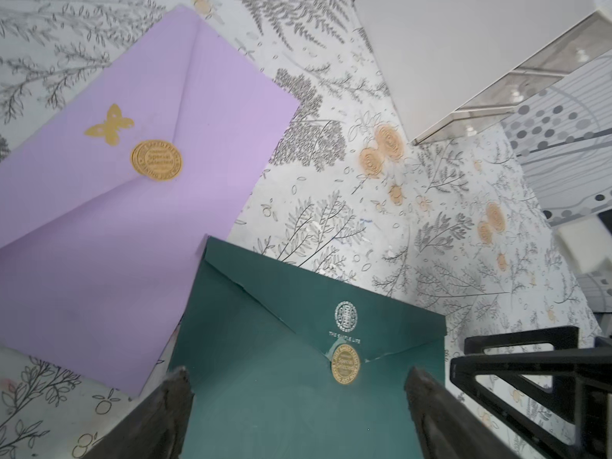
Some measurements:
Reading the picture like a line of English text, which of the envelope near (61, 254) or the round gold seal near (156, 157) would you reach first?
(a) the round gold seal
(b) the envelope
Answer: b
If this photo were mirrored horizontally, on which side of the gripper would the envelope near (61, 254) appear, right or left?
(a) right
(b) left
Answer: a
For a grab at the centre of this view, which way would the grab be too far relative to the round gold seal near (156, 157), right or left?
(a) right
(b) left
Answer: a
